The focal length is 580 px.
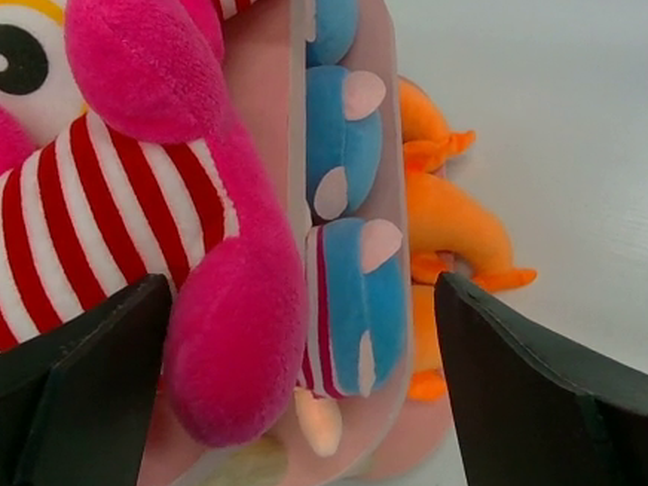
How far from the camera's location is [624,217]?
0.491 m

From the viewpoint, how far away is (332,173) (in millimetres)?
308

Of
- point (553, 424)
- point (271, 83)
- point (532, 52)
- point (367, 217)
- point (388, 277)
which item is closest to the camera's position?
point (553, 424)

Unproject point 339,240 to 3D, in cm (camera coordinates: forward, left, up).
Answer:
(29.1, -0.7, 0.2)

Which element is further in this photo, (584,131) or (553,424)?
(584,131)

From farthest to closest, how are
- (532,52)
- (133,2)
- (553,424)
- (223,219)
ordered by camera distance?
(532,52)
(223,219)
(133,2)
(553,424)

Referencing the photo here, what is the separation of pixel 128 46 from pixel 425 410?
41.4cm

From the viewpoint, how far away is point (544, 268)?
1.650 feet

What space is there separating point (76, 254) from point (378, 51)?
0.990 feet

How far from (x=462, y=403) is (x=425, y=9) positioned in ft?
1.920

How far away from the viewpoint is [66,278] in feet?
0.464

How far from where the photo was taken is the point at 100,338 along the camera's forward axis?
101 mm

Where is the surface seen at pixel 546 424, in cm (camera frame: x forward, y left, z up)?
(8.4, -3.1, -2.5)

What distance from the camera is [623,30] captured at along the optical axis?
1.764 ft

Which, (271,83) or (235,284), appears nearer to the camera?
(235,284)

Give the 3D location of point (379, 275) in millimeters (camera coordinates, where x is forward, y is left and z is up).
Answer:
(278, -26, -15)

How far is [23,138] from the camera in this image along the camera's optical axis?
0.162 metres

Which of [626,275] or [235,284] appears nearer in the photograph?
[235,284]

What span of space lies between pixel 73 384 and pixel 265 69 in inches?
5.97

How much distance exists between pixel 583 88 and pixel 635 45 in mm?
59

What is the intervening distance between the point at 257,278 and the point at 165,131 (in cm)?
4.2

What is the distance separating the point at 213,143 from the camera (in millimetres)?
145

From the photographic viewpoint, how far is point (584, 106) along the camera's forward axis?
20.88 inches
